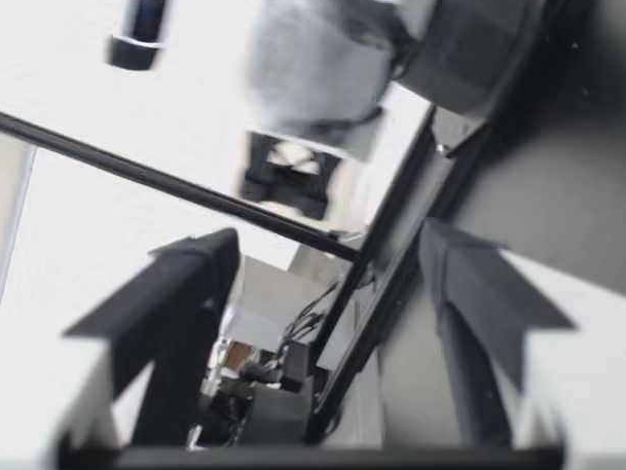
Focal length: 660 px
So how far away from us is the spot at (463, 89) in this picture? 0.583 metres
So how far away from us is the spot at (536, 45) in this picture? 0.522 metres
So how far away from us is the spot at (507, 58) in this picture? 0.555 metres
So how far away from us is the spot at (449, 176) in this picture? 0.636 metres
